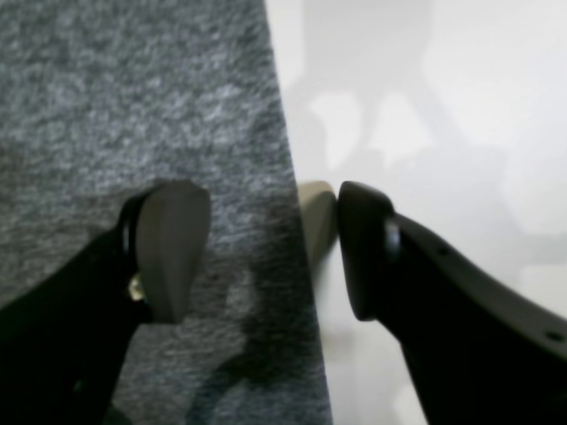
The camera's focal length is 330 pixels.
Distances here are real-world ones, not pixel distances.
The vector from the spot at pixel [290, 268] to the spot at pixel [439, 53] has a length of 10 cm.
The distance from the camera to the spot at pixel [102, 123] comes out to 11 cm.
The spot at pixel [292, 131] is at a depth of 12 cm.
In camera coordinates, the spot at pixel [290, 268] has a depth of 13 cm.
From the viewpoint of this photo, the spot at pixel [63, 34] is 10 cm away.
